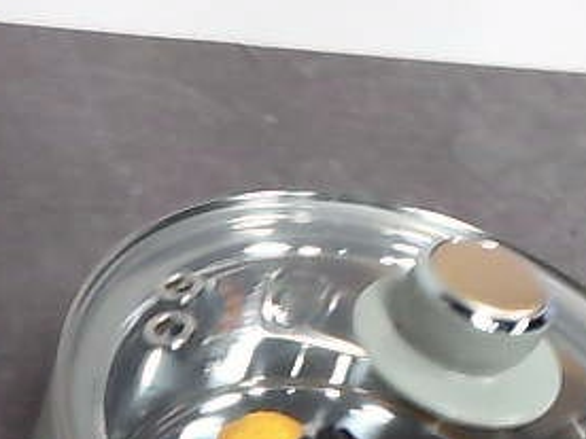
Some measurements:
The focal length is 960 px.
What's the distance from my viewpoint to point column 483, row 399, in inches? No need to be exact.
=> About 11 in from the camera.
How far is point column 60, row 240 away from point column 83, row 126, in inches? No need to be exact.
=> That's roughly 5 in.
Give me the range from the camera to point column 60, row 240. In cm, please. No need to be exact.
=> Maybe 57 cm.
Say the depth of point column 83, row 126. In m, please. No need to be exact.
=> The depth is 0.68 m.
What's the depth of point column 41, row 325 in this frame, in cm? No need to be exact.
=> Around 50 cm.
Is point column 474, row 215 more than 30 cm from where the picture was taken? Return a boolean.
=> true
